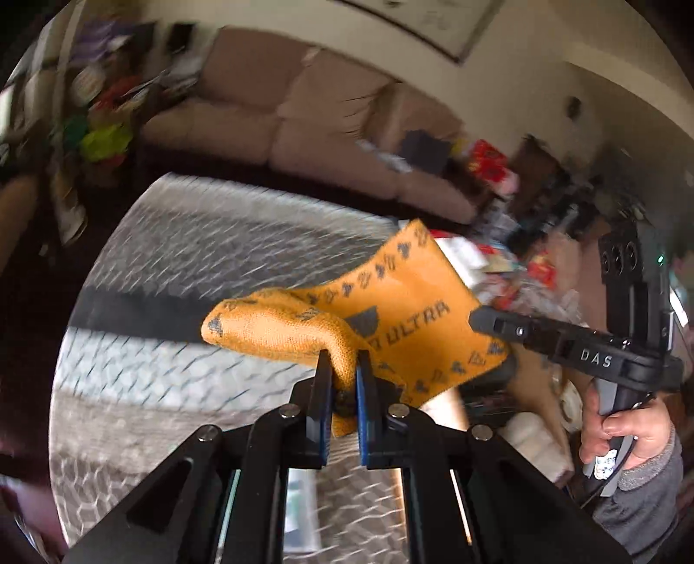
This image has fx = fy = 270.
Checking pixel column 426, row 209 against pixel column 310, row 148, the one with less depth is pixel column 310, row 148.
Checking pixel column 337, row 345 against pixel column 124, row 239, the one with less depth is pixel column 337, row 345.
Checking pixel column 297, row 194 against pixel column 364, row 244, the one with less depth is pixel column 364, row 244.
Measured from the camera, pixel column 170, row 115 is 78 centimetres away.
